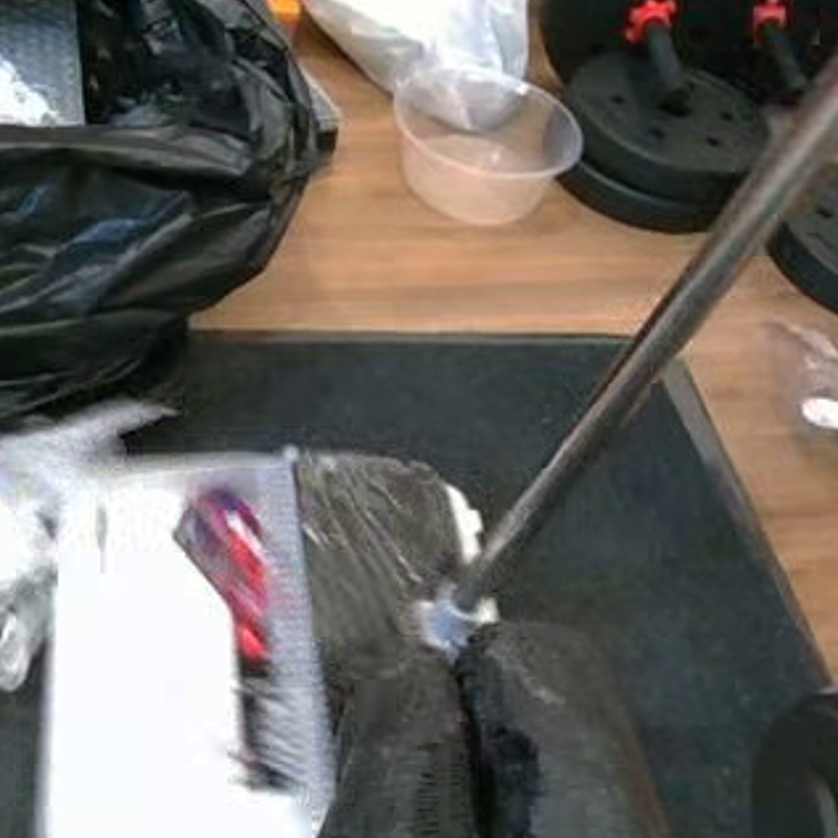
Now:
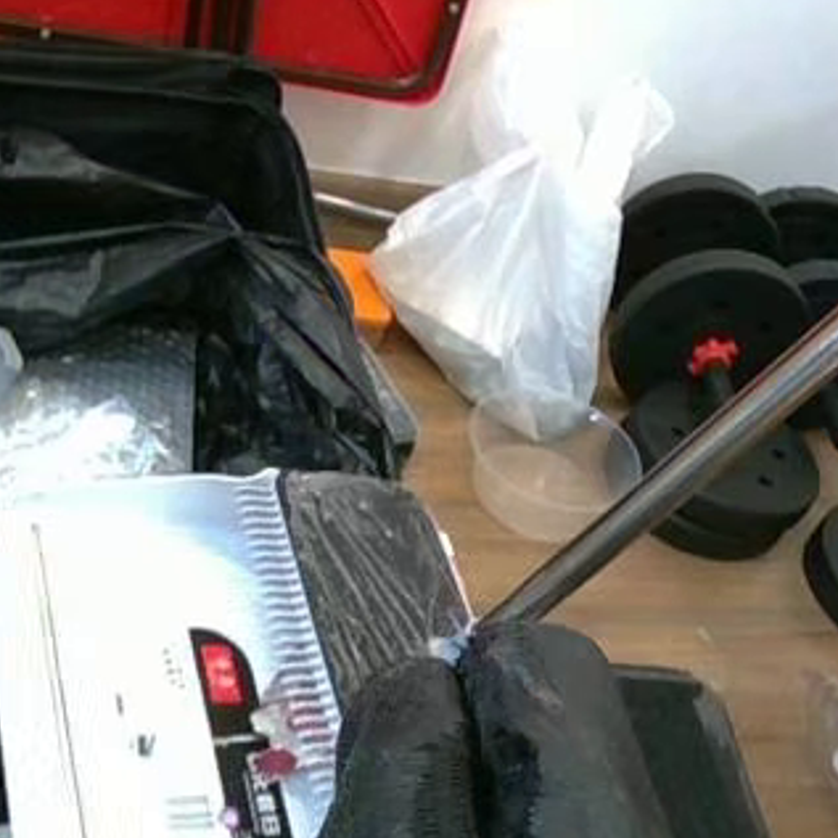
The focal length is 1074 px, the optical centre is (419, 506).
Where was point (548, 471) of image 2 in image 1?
[483, 159]
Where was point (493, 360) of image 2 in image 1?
[414, 44]
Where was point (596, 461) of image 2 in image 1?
[533, 146]
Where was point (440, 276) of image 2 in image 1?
out of view
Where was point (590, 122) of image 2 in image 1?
out of view
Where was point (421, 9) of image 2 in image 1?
out of view
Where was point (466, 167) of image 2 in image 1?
out of view
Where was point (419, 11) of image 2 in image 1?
out of view
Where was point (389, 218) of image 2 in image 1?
out of view
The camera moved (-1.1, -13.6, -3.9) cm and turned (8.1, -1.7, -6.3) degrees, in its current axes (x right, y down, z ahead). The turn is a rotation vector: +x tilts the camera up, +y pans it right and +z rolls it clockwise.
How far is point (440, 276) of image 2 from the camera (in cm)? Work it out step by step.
Match in image 1: out of view, so can't triangulate
Depth ~ 107.4 cm
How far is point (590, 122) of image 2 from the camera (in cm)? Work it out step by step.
Match in image 1: out of view, so can't triangulate
Depth ~ 106.4 cm
